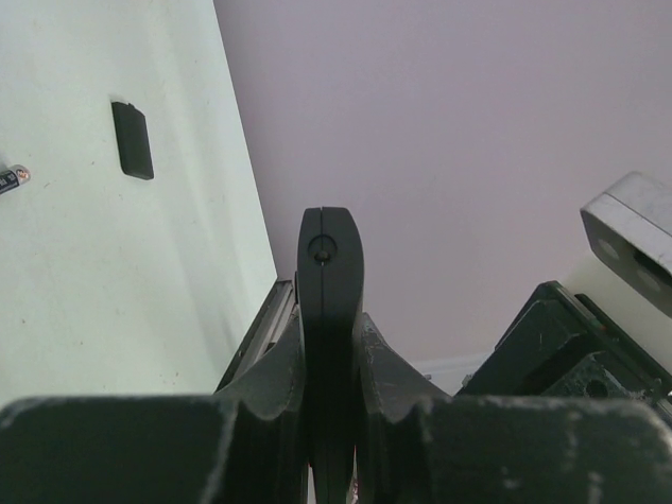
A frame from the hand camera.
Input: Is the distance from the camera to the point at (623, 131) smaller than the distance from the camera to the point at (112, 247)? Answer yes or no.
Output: no
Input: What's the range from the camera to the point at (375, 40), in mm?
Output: 671 mm
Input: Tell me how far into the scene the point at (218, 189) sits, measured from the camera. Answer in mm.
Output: 519 mm
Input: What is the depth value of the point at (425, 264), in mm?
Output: 781 mm
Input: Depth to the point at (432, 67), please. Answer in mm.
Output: 677 mm
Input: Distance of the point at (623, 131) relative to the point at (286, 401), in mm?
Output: 815 mm
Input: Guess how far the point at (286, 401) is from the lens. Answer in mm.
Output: 78 mm
